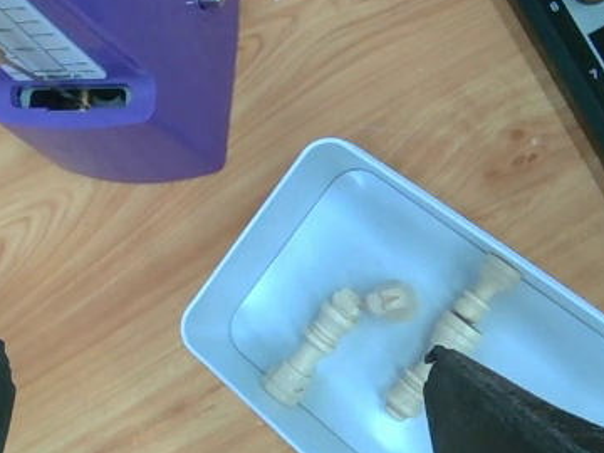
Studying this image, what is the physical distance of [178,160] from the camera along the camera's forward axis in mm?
322

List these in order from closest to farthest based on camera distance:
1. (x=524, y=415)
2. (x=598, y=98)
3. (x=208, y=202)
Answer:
1. (x=524, y=415)
2. (x=598, y=98)
3. (x=208, y=202)

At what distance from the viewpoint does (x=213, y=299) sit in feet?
0.948

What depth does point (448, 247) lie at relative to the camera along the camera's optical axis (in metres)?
0.309

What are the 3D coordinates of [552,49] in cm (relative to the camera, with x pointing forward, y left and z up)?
(29.9, -9.6, 6.8)

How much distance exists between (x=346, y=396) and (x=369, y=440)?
0.068 ft

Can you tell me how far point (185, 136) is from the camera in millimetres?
307

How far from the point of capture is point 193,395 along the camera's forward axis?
0.330 metres

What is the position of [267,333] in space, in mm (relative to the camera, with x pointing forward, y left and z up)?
(324, 16, -48)

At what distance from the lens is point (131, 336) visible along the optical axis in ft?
1.122

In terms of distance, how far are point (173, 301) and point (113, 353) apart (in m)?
0.041

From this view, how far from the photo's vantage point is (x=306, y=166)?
0.279 m

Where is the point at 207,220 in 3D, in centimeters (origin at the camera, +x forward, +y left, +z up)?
(34.1, 4.6, 0.2)

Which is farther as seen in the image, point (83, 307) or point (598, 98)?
point (83, 307)

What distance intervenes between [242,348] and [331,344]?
1.81 inches

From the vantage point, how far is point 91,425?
34.0 centimetres

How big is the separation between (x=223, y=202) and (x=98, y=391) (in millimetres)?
111

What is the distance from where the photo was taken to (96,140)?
0.989 ft

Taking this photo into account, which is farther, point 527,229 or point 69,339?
point 69,339

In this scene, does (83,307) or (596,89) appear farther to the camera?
(83,307)

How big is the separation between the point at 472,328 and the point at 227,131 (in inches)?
5.61

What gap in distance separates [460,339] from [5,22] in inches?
8.06

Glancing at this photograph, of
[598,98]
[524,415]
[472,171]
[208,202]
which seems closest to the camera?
[524,415]
